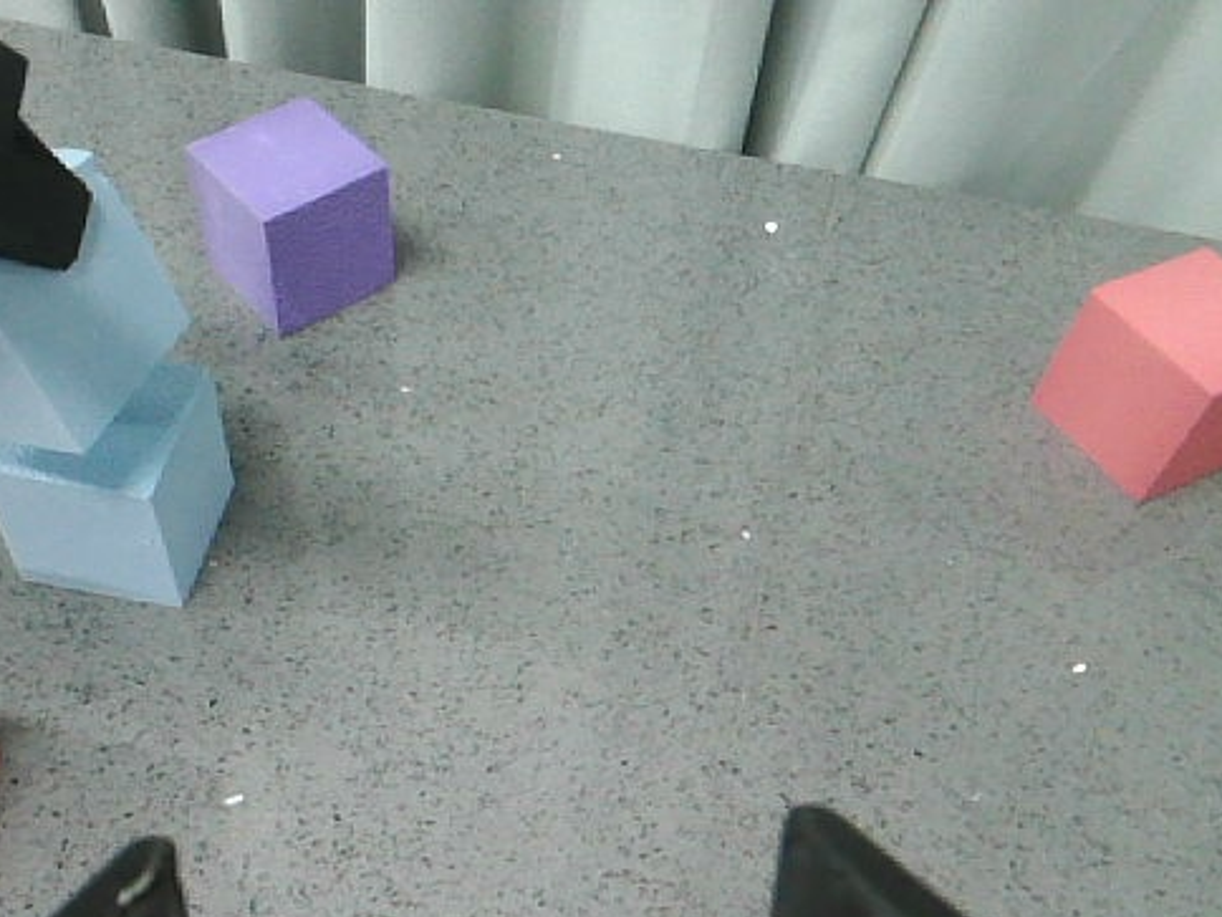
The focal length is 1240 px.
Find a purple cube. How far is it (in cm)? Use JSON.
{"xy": [289, 188], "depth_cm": 48.7}
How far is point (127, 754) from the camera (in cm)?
40.6
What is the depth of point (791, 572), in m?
0.457
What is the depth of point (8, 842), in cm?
38.7
